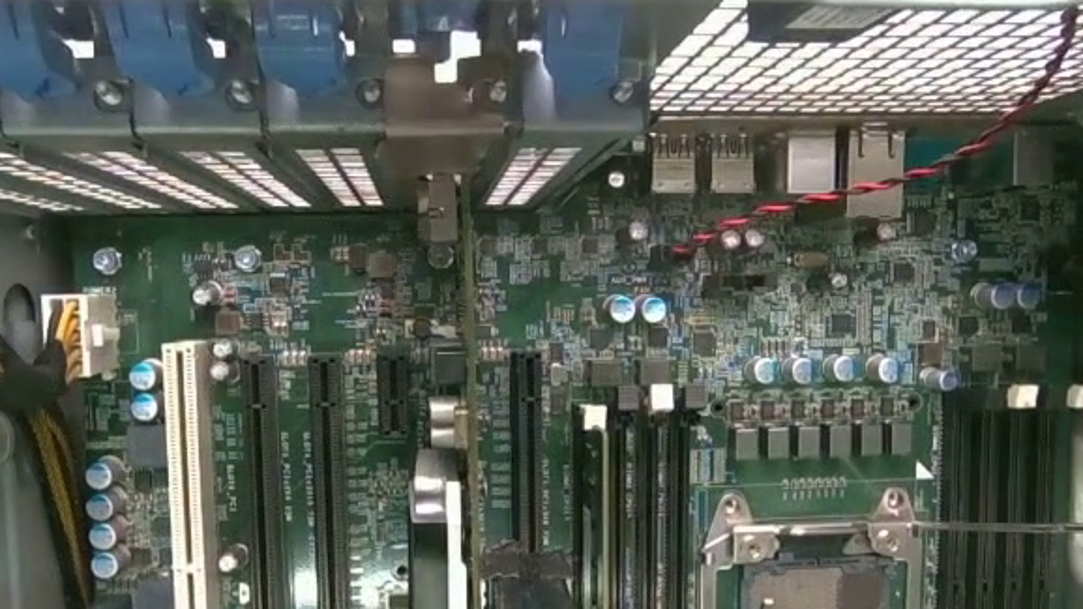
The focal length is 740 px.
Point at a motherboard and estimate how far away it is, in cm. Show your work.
Location: (705, 426)
Opposite edges: (86, 432), (1050, 423)
Apparent size = √((1050 - 86)² + (432 - 423)²) = 964 px
Physical size ≈ 30.9 cm
Depth = focal length × physical size / apparent size = 740 × 30.9 / 964 = 23.7 cm
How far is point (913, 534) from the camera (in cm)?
24.1
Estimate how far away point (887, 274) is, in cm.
23.8
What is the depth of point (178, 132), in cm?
11.7
